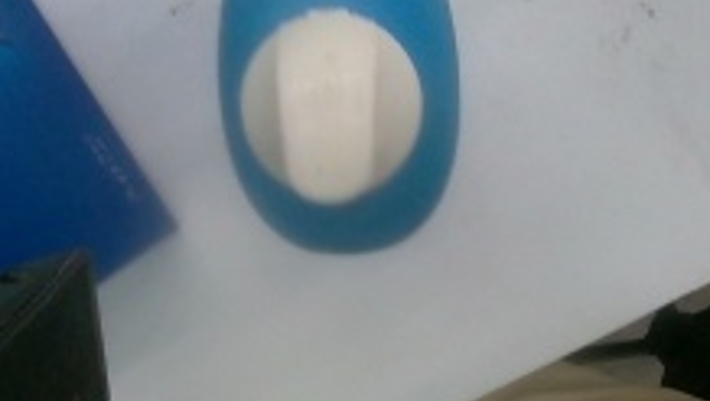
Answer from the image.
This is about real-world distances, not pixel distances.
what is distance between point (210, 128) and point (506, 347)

17.0 cm

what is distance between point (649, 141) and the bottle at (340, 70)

23.5 cm

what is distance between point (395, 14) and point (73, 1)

22.1 cm

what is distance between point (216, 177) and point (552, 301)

16.5 cm

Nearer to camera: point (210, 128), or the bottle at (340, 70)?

The bottle at (340, 70)

